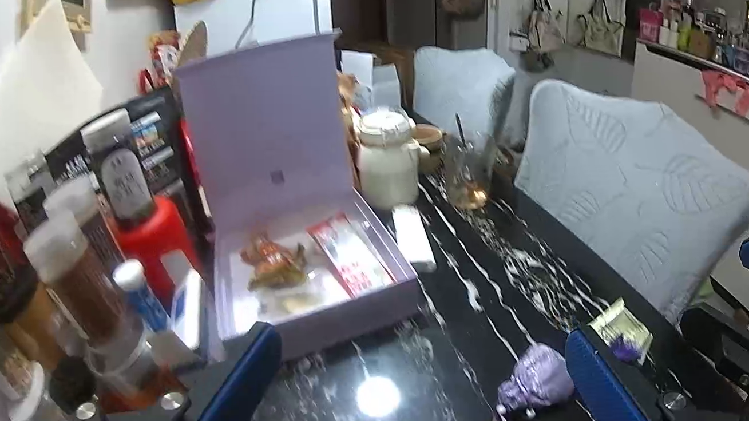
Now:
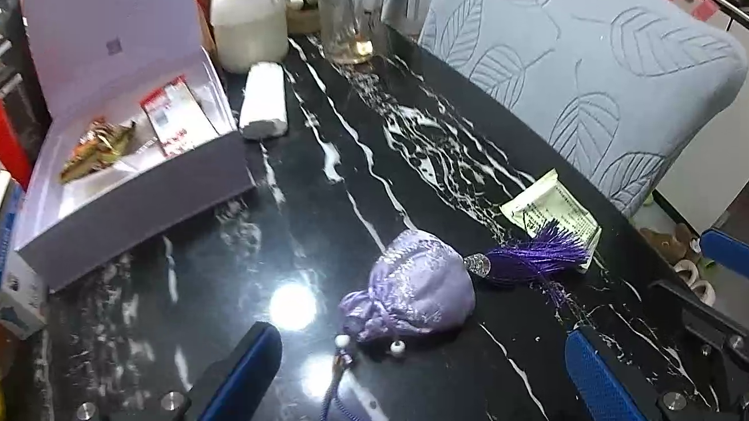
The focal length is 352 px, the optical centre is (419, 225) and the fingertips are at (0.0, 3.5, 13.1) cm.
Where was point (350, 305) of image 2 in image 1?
[505, 388]
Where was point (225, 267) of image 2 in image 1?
[408, 367]
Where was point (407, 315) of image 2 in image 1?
[539, 394]
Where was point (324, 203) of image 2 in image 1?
[473, 326]
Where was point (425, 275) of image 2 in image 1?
[548, 371]
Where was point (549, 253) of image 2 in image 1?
[618, 355]
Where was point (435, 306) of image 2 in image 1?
[554, 389]
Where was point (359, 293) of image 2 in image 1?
[509, 381]
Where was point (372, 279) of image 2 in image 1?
[516, 374]
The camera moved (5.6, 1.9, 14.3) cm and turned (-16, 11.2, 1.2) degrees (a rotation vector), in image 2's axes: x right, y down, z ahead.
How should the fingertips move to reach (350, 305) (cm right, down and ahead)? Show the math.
In image 1: (505, 388)
Lens distortion: too large to triangulate
Estimated depth ≈ 17.9 cm
Right of the camera ≈ -3.6 cm
Down from the camera ≈ 4.2 cm
Offset = (right, down, depth) - fingertips = (-3.6, 4.2, 17.9) - (0.0, 3.5, 13.1) = (-3.6, 0.7, 4.8) cm
Would closing now pinch that exact spot? no
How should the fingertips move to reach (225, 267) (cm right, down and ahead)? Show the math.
In image 1: (408, 367)
Lens distortion: too large to triangulate
Estimated depth ≈ 21.4 cm
Right of the camera ≈ -13.3 cm
Down from the camera ≈ 2.9 cm
Offset = (right, down, depth) - fingertips = (-13.3, 2.9, 21.4) - (0.0, 3.5, 13.1) = (-13.3, -0.6, 8.3) cm
Would closing now pinch that exact spot? no
